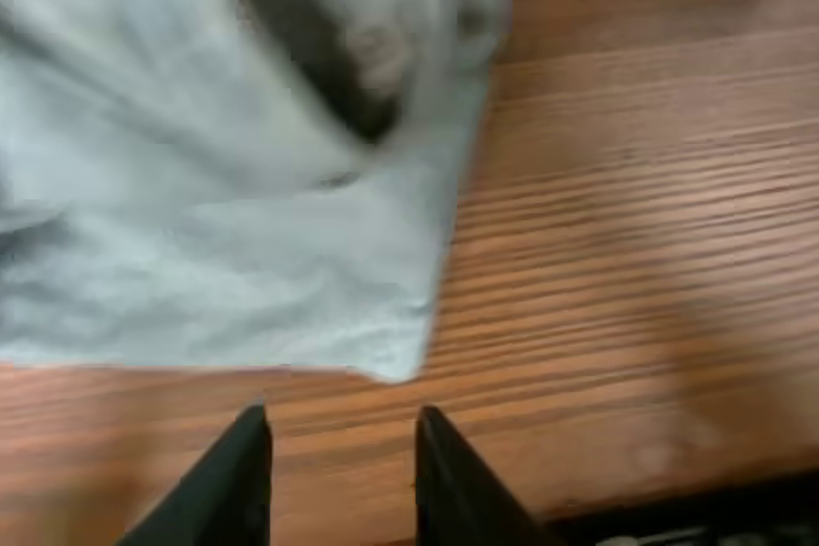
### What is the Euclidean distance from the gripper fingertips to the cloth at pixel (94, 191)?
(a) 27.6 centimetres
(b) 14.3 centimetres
b

